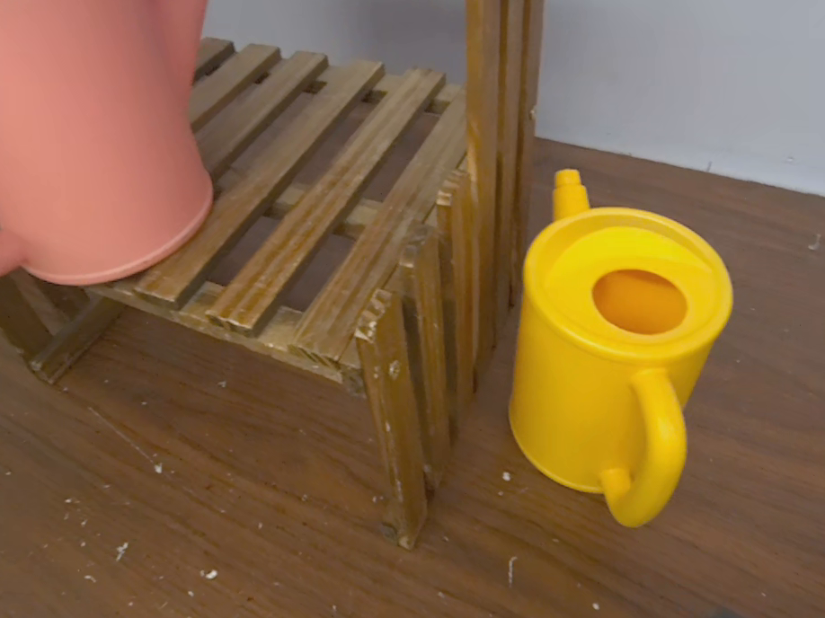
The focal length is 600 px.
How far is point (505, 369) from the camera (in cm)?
40.4
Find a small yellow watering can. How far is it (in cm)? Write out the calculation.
Location: (627, 284)
Opposite edges: (566, 485), (650, 213)
Size in pixels = √((650 - 566)² + (485 - 213)²) = 285 px
Physical size ≈ 14.4 cm
Depth = focal length × physical size / size in pixels = 600 × 14.4 / 285 = 30.3 cm
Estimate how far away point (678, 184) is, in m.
0.503
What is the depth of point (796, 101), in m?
0.466
